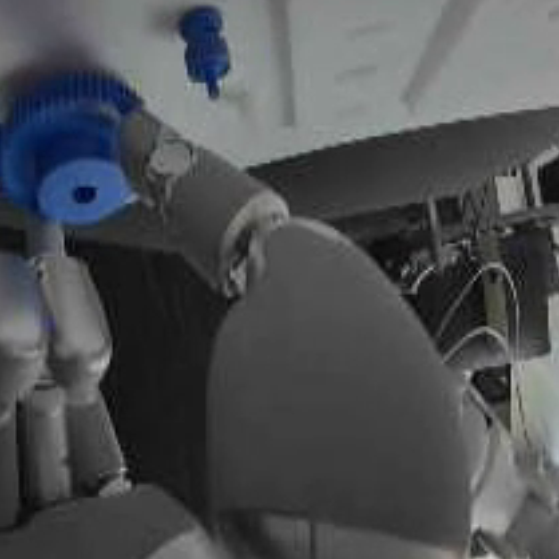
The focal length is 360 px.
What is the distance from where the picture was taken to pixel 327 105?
0.572ft

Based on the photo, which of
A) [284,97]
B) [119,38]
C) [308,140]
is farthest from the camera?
[308,140]

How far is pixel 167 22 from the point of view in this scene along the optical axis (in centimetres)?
9.8

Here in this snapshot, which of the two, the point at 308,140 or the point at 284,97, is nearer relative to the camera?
the point at 284,97

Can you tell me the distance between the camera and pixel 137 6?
8.7cm

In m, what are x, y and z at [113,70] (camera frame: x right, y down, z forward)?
(-0.055, -0.061, 0.110)

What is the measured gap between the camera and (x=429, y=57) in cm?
14.7

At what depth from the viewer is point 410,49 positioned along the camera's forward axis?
13.7 cm

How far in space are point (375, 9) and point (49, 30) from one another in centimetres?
10.0

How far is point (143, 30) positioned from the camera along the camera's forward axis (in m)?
0.098

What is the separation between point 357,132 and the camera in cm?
23.1

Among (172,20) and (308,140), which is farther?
(308,140)

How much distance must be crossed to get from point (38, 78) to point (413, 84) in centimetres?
16.7

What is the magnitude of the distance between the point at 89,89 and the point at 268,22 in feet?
0.209

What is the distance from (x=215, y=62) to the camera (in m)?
0.098

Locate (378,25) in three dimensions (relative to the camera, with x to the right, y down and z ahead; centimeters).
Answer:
(3.9, -6.7, 11.6)

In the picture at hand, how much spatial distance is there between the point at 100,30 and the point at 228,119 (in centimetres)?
9.3

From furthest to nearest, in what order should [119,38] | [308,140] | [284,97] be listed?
1. [308,140]
2. [284,97]
3. [119,38]

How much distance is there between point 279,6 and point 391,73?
2.80 inches

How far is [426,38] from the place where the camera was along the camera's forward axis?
0.131 meters

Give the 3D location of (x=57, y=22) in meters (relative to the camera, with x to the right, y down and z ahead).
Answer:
(-0.057, -0.061, 0.079)

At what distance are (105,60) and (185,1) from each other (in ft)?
0.112

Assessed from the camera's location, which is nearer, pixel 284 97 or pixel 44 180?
pixel 44 180
